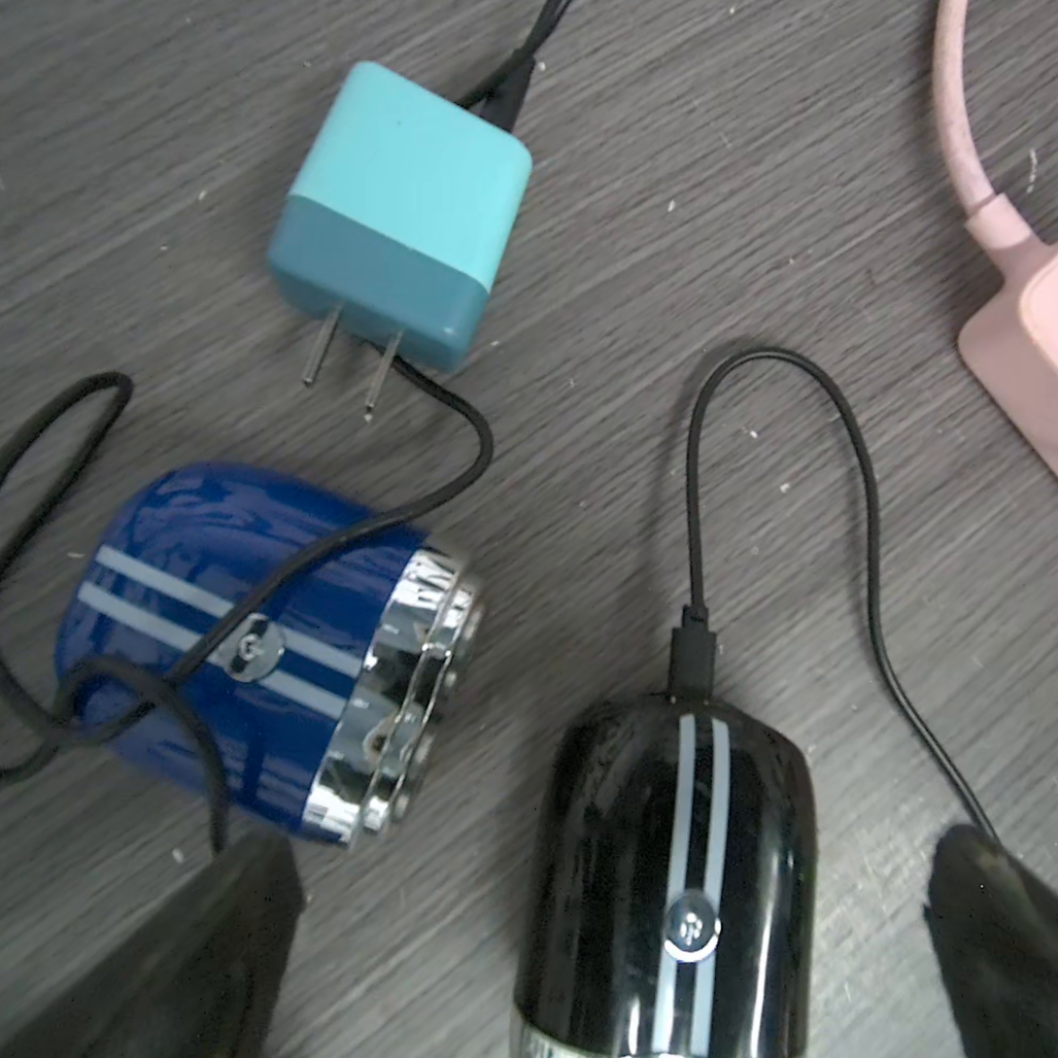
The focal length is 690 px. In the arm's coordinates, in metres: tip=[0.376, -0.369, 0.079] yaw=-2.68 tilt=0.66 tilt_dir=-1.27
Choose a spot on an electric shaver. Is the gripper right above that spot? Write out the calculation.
Electric shaver: at (671, 879)
Spot straight below the gripper: (578, 805)
Offset right in the picture ≈ 0.016 m
Offset up in the picture ≈ -0.011 m
Picture right, in the arm's axes = (cos(yaw), sin(yaw)) = (cos(-2.68), sin(-2.68)) = (-0.895, -0.445)
Picture up, in the arm's axes = (-sin(yaw), cos(yaw)) = (0.445, -0.895)
Move = offset right × picture right + offset up × picture up = 0.016 × (-0.895, -0.445) + (-0.011) × (0.445, -0.895) = (-0.019, 0.003) m
Target = tip + move = (0.376, -0.369) + (-0.019, 0.003) = (0.357, -0.366) m
Length of the move = √((-0.019)² + 0.003²) = 0.019 m
Lined up (within 0.02 m)? 0.019 < 0.02, so yes
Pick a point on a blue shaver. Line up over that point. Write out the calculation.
Blue shaver: at (279, 642)
Spot straight below the gripper: (578, 805)
Offset right in the picture ≈ -0.051 m
Offset up in the picture ≈ 0.028 m
Picture right, in the arm's axes = (cos(yaw), sin(yaw)) = (cos(-2.68), sin(-2.68)) = (-0.895, -0.445)
Picture up, in the arm's axes = (-sin(yaw), cos(yaw)) = (0.445, -0.895)
Move = offset right × picture right + offset up × picture up = -0.051 × (-0.895, -0.445) + 0.028 × (0.445, -0.895) = (0.058, -0.002) m
Target = tip + move = (0.376, -0.369) + (0.058, -0.002) = (0.434, -0.371) m
Length of the move = √(0.058² + (-0.002)²) = 0.058 m
Lined up before the move (within 0.02 m)? 0.058 ≥ 0.02, so no
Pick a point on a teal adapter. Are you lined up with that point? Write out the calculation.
Teal adapter: at (393, 225)
Spot straight below the gripper: (578, 805)
Offset right in the picture ≈ -0.036 m
Offset up in the picture ≈ 0.101 m
Picture right, in the arm's axes = (cos(yaw), sin(yaw)) = (cos(-2.68), sin(-2.68)) = (-0.895, -0.445)
Picture up, in the arm's axes = (-sin(yaw), cos(yaw)) = (0.445, -0.895)
Move = offset right × picture right + offset up × picture up = -0.036 × (-0.895, -0.445) + 0.101 × (0.445, -0.895) = (0.077, -0.074) m
Target = tip + move = (0.376, -0.369) + (0.077, -0.074) = (0.453, -0.443) m
Length of the move = √(0.077² + (-0.074)²) = 0.107 m
Lined up (within 0.02 m)? 0.107 ≥ 0.02, so no
